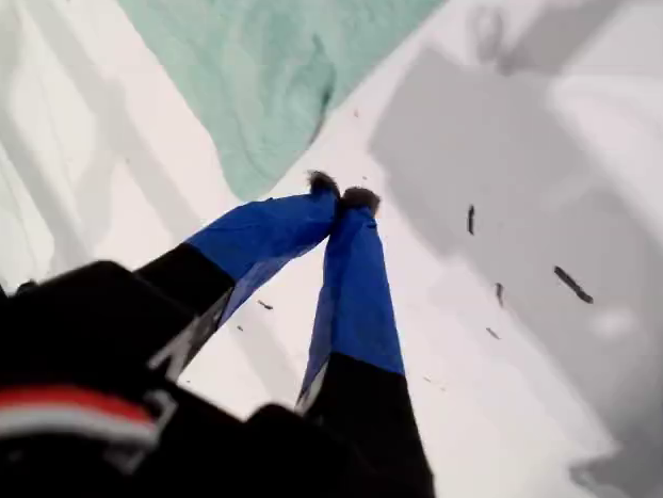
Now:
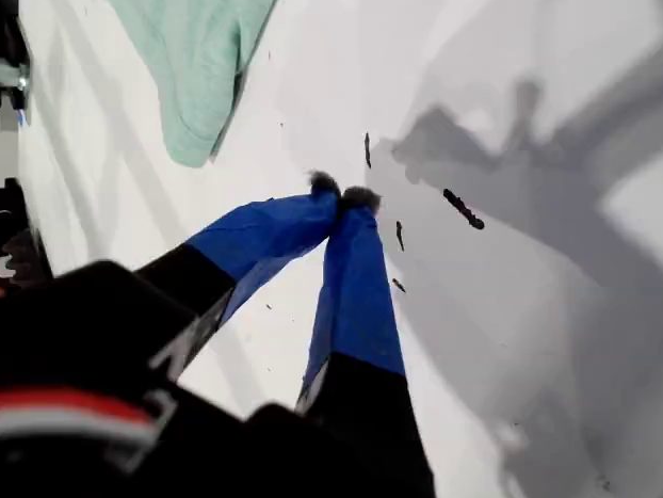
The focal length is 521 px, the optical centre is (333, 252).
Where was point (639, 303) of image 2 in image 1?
out of view
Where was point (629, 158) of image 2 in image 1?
out of view
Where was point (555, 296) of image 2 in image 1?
[661, 349]
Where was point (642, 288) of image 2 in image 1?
out of view
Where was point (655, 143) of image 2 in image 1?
out of view
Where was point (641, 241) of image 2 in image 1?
out of view
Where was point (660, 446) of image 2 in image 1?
out of view
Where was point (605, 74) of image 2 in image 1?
out of view
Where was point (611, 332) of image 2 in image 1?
out of view
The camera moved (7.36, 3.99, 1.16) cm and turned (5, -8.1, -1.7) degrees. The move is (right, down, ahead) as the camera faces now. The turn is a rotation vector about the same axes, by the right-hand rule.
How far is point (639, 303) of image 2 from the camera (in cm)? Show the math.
In image 1: out of view, so can't triangulate
Depth by eye ≈ 13.4 cm
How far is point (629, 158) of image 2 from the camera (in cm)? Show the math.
In image 1: out of view, so can't triangulate
Depth by eye ≈ 12.9 cm
